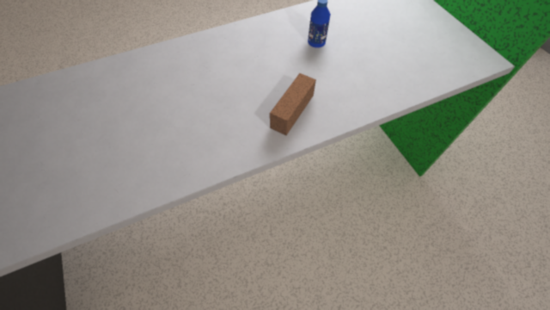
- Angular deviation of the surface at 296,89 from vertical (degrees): 90 deg
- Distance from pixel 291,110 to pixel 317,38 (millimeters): 329 millimeters
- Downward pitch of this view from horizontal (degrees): 59 deg
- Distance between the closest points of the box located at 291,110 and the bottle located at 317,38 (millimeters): 192 millimeters
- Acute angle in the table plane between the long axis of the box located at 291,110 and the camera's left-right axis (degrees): 60 deg
